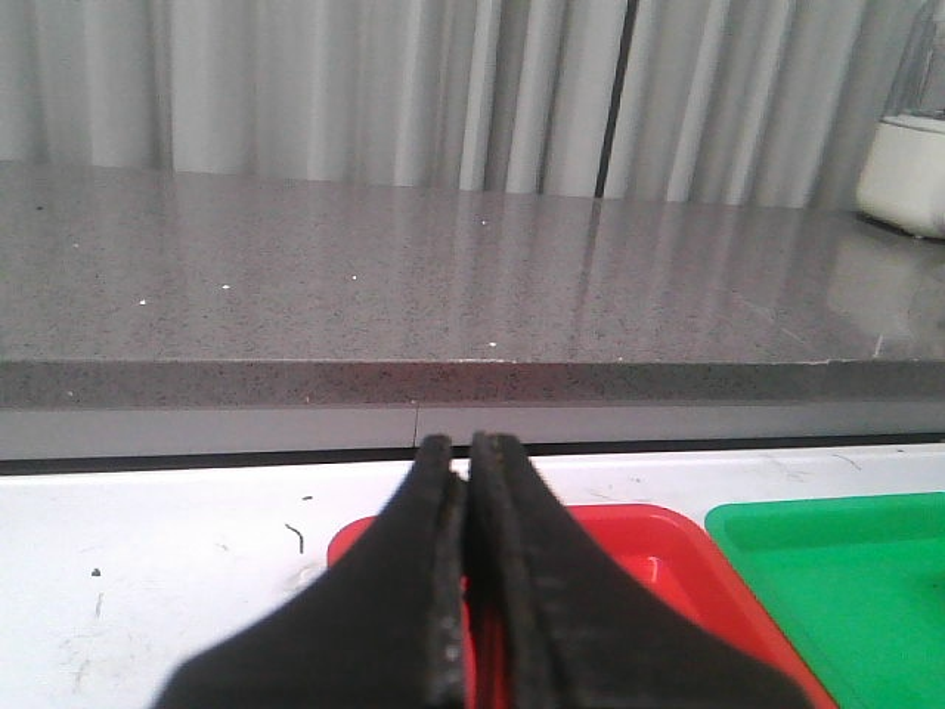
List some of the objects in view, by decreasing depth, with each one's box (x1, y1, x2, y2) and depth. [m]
white appliance: [856, 0, 945, 238], 1.180 m
red tray: [328, 504, 837, 709], 0.521 m
green tray: [706, 493, 945, 709], 0.520 m
white appliance: [0, 443, 945, 709], 0.462 m

